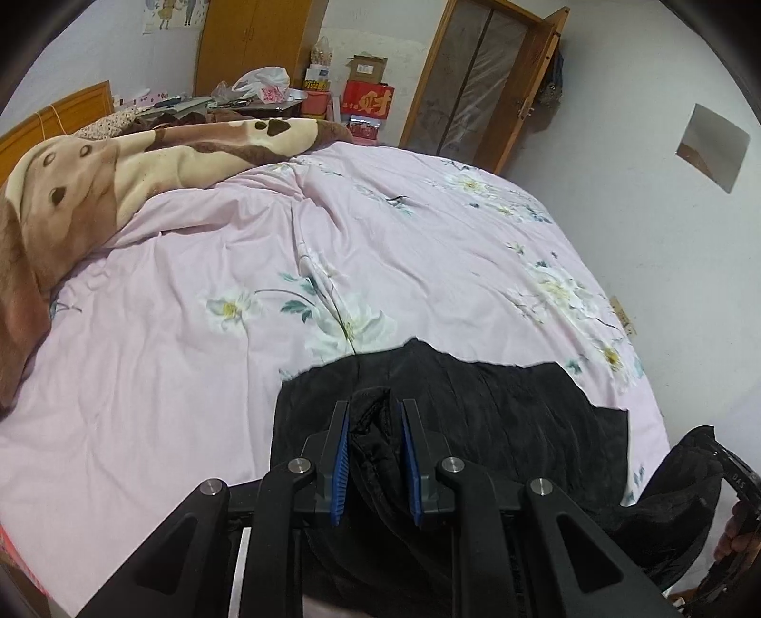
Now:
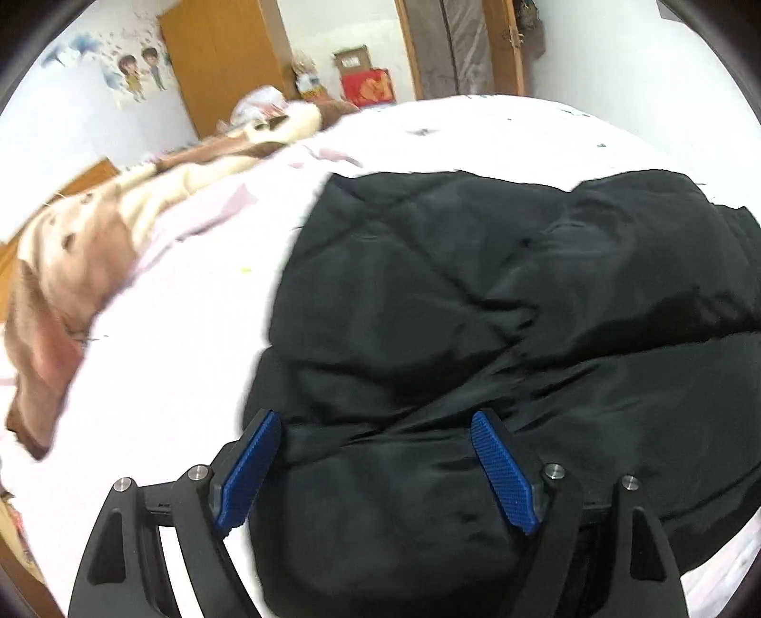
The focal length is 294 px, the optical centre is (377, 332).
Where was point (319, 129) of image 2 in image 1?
[310, 147]
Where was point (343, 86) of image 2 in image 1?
[345, 88]
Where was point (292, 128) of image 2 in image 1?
[287, 139]
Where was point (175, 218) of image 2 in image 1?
[163, 208]
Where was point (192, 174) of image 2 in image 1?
[187, 160]
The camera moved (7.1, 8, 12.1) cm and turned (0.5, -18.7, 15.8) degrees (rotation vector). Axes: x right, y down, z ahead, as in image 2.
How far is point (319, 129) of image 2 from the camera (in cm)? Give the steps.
Same point in image 1: (310, 147)
Lens distortion: too large to triangulate
Depth by eye ≈ 72.7 cm
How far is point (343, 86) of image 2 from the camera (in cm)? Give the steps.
Same point in image 1: (345, 88)
Lens distortion: too large to triangulate
Depth by eye ≈ 171.2 cm
